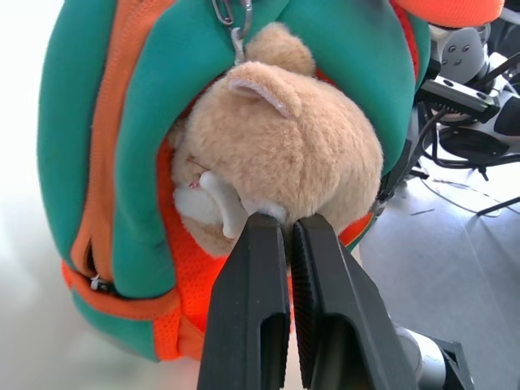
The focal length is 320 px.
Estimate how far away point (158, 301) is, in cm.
15.0
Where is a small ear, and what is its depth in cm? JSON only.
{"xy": [255, 80], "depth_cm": 8.4}
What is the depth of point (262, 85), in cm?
8.4
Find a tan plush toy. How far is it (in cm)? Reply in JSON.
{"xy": [273, 142], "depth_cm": 8.4}
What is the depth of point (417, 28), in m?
0.13
